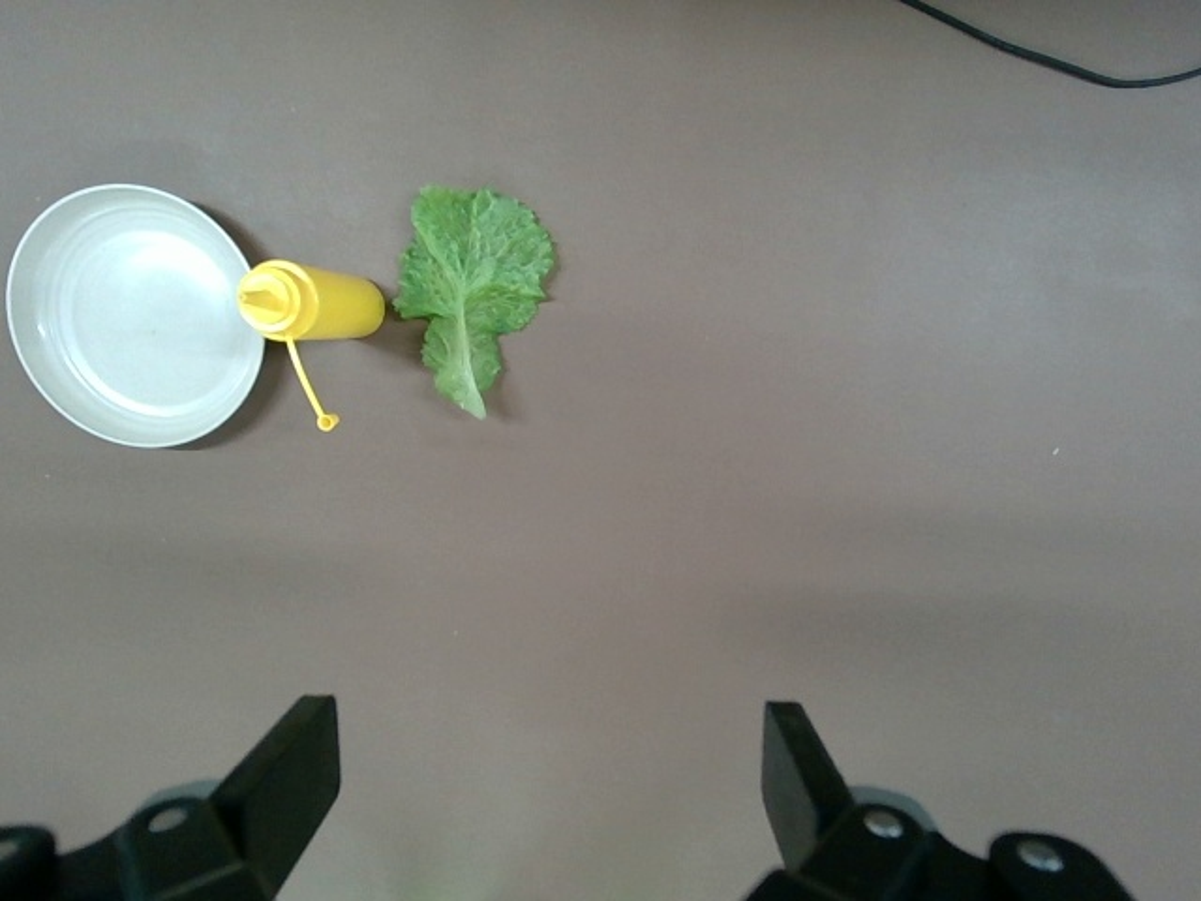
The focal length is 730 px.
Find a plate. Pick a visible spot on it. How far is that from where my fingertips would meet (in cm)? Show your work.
Where the fingertips would meet: at (557, 718), depth ≈ 16.4 cm
Plate: at (132, 336), depth ≈ 57.3 cm
Ahead = object depth - fingertip depth = 57.3 - 16.4 = 40.9 cm
Right of the fingertips ≈ -36.6 cm
Down from the fingertips ≈ -15.3 cm
Total distance = sqrt(ahead^2 + right^2 + down^2) = sqrt(40.9^2 + (-36.6)^2 + (-15.3)^2) = 57.0 cm
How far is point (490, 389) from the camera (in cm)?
58.0
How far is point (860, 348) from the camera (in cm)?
56.6
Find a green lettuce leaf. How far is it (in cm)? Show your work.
Pixel: (477, 261)
Edge pixels: (443, 395), (493, 191)
Apparent size = sqrt((493 - 443)^2 + (395 - 191)^2) = 210 px
Physical size ≈ 15.9 cm
Distance from the camera = focal length * physical size / apparent size = 730 * 15.9 / 210 = 55.3 cm
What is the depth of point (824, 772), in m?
0.12
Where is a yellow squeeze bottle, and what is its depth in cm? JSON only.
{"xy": [289, 301], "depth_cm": 42.3}
